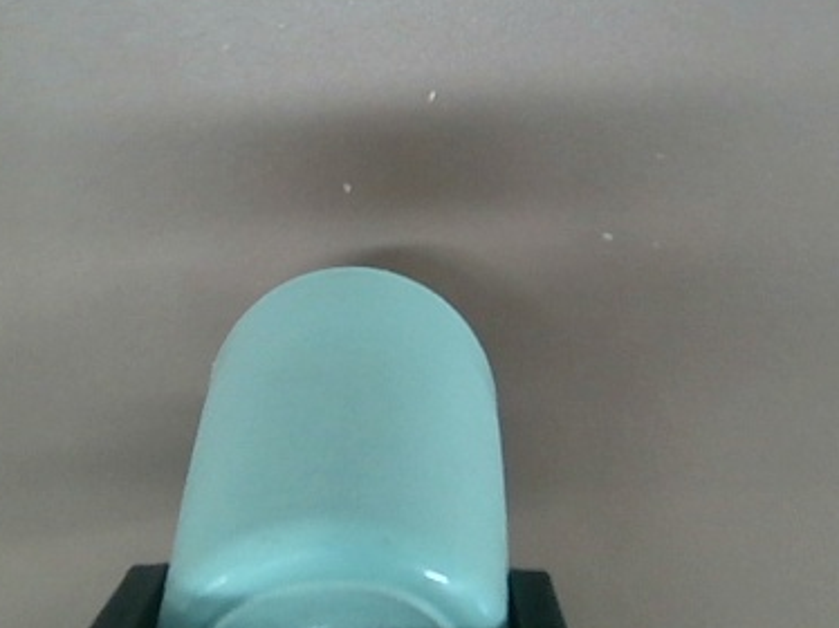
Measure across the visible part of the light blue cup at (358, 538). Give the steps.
True span ≈ 5.5 cm
Edge pixels: (178, 538), (505, 538)
Apparent span = 505 - 178 = 327 px
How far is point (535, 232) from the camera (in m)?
0.249
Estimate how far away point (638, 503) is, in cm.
27.8
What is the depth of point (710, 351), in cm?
26.1
